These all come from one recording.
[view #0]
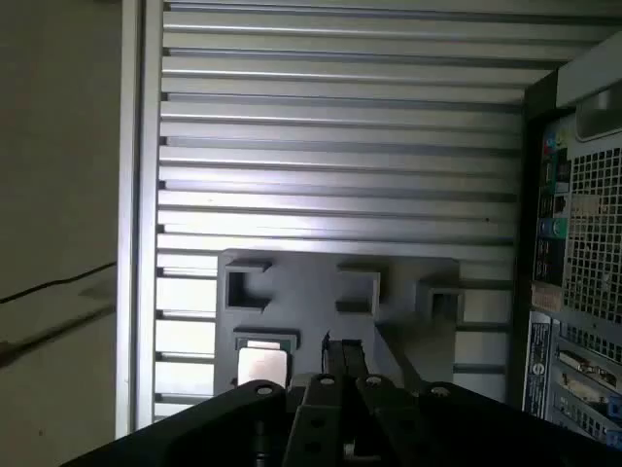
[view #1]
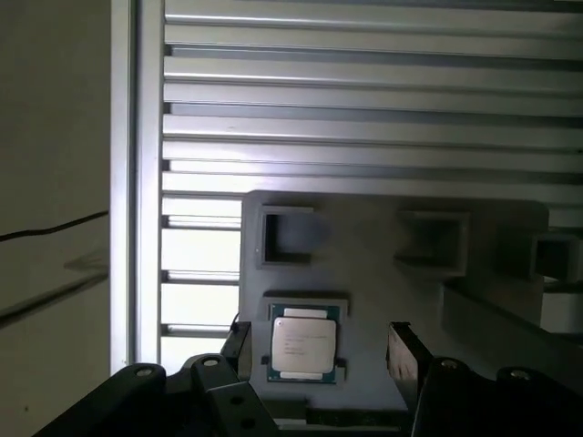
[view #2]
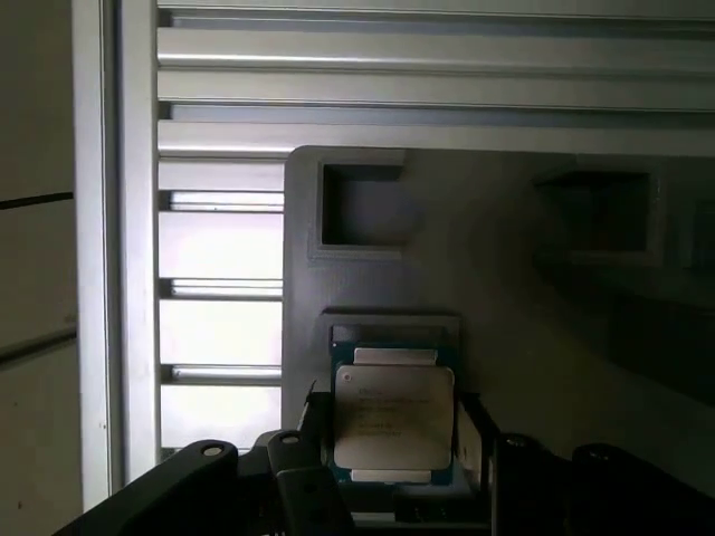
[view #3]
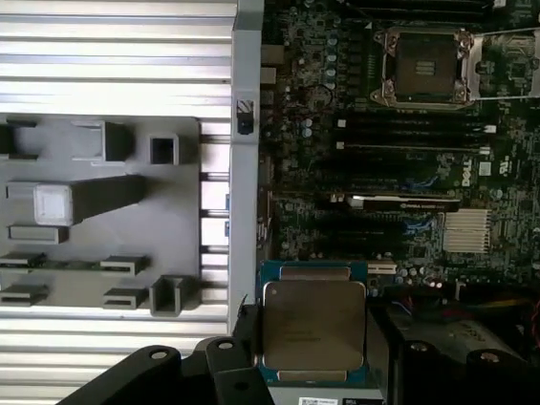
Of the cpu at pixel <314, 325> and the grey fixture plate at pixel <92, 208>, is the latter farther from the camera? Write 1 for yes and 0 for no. 1
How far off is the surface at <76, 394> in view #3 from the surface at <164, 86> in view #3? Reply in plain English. Just about 35.5 cm.
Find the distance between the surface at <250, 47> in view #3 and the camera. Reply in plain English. 21.9 cm.
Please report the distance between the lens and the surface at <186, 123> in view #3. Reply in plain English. Around 39.3 cm.
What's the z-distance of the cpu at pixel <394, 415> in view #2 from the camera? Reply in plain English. Estimated at 15.5 cm.
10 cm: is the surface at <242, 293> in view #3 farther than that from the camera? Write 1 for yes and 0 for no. 1
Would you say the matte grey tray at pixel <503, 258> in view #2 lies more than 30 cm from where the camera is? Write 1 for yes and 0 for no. 0
